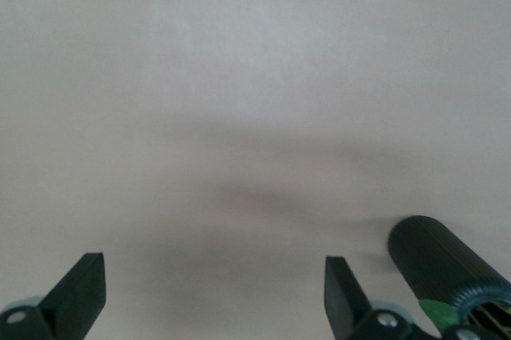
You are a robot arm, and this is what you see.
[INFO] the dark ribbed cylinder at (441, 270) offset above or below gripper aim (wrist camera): Down: 14.0 centimetres
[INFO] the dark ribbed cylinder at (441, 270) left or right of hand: Right
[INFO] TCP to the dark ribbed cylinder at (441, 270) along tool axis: 25.6 centimetres
